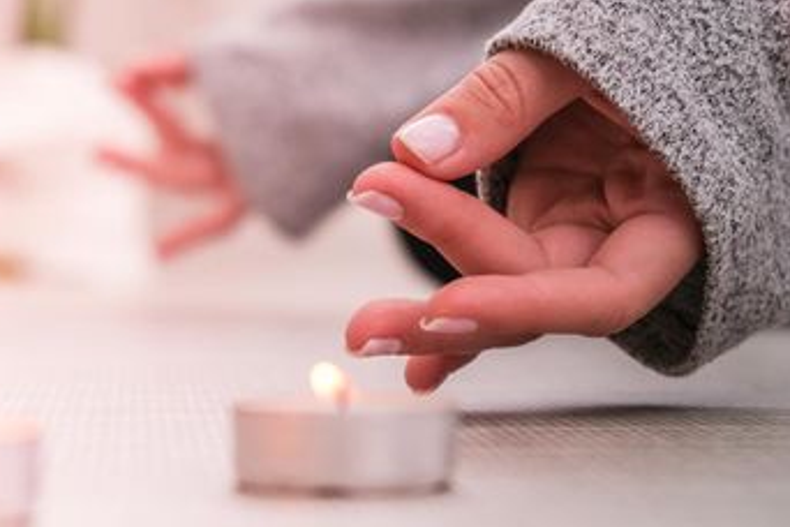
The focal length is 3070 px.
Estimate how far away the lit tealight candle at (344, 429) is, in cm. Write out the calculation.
Edges: (231, 429), (457, 429)
Actual size ≈ 4.0 cm
Size in pixels = 457 − 231 = 226 px
Depth = focal length × actual size ÷ size in pixels = 3070 × 4.0 ÷ 226 = 54.3 cm
